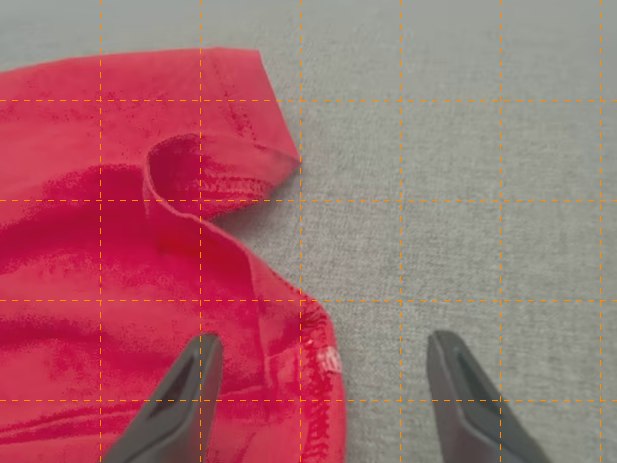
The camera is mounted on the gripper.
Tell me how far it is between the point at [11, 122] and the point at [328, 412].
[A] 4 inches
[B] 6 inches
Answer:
B
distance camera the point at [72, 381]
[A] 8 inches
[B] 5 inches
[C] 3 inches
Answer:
B
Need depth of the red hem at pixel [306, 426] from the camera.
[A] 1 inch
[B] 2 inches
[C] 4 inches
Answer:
C
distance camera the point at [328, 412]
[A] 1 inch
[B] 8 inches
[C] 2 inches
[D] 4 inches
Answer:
D
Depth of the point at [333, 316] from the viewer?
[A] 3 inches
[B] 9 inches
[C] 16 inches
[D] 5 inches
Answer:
D
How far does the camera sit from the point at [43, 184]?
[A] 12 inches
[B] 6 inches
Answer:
B
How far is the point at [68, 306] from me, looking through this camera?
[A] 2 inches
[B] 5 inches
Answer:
B
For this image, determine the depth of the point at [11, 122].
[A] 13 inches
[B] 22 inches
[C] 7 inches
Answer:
C
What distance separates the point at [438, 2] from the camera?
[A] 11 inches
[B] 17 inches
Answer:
A
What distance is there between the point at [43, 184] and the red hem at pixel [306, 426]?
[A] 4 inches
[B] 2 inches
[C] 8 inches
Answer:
A
